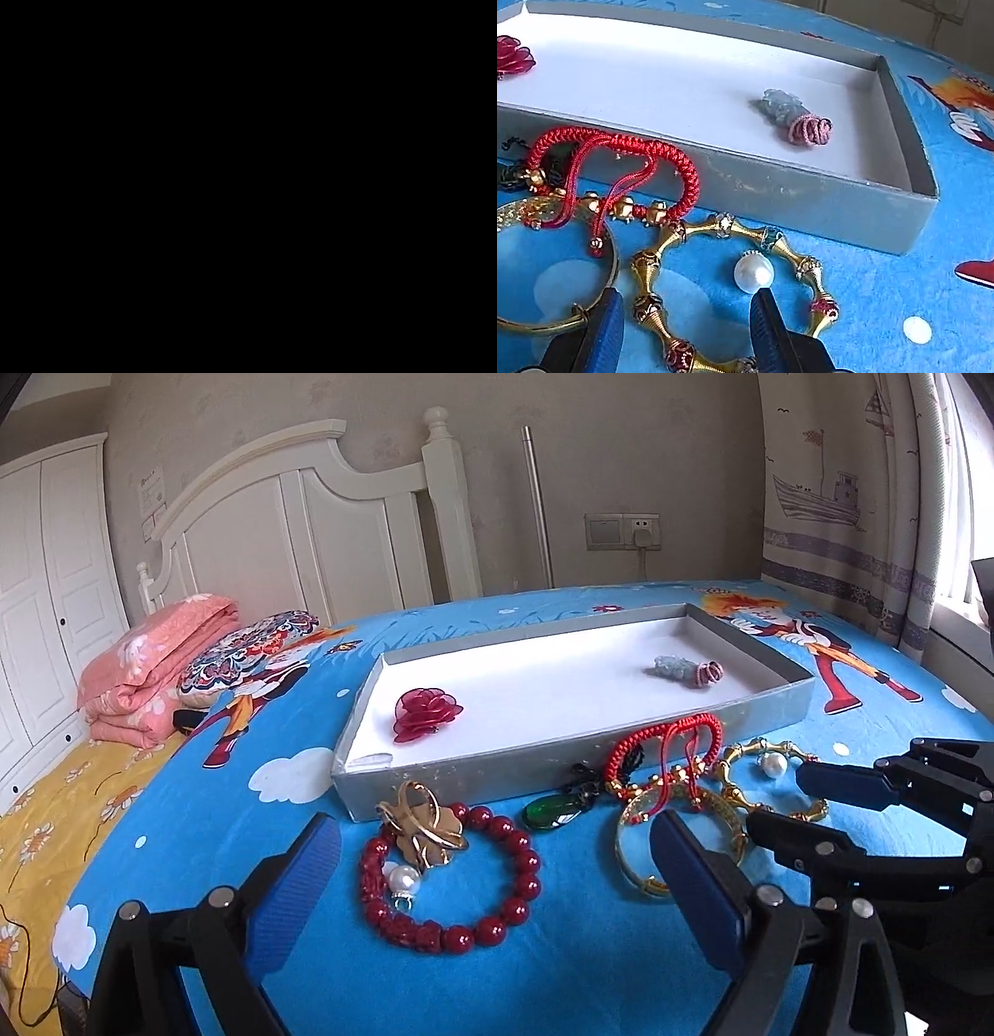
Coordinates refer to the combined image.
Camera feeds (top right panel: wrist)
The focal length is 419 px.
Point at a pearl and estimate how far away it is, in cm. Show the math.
Position in the image: (755, 271)
Endpoints: (738, 287), (768, 258)
Span in the image = √((768 - 738)² + (287 - 258)²) = 42 px
True span ≈ 1.4 cm
Depth = focal length × true span / span in the image = 419 × 1.4 / 42 = 14.0 cm
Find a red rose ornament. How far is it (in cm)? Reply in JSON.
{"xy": [501, 58], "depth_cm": 23.9}
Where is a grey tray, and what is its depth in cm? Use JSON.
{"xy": [751, 187], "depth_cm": 15.8}
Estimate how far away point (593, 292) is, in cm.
13.8
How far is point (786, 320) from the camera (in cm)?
13.6
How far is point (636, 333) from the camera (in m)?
0.128
